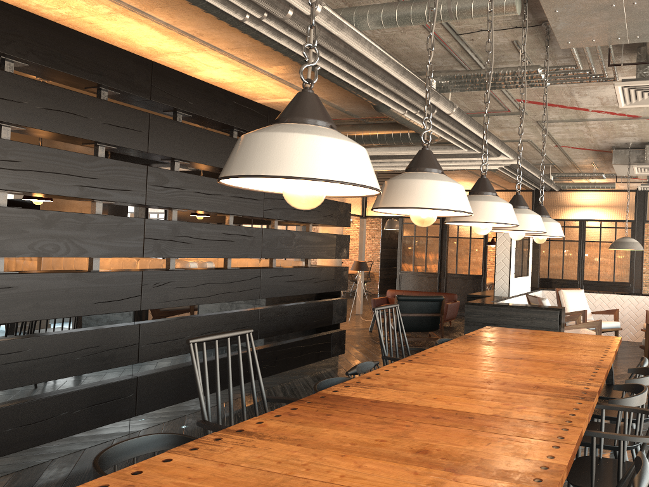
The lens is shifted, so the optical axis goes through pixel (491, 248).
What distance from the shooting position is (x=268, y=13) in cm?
303

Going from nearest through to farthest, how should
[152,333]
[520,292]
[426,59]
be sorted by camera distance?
[152,333] < [426,59] < [520,292]

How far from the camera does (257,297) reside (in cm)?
499

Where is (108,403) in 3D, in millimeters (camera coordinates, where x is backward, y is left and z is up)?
(-3646, 2650, -1070)

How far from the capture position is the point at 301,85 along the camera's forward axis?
18.1 feet

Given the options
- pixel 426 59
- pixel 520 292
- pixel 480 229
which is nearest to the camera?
pixel 480 229

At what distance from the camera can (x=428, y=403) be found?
7.17 ft

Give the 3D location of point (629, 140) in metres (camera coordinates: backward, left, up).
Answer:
(-7.46, -1.94, 1.53)

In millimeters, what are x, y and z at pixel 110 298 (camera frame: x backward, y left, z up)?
(-3637, 2628, -341)

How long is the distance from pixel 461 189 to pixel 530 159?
24.8 ft

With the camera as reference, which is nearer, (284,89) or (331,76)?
(331,76)

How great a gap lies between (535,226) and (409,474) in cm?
178

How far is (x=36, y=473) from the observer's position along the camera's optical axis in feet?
10.4

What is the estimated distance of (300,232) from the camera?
18.2 ft

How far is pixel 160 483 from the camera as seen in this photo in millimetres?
1374

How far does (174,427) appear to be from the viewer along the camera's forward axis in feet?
13.3

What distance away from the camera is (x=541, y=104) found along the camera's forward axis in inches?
230

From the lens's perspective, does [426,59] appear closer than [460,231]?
Yes

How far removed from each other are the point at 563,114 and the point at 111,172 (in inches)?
176

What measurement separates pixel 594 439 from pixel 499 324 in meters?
4.13

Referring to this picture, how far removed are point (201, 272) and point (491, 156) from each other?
3.81 meters

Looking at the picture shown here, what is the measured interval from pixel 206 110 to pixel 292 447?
3.66 meters

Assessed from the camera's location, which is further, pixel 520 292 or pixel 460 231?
pixel 460 231
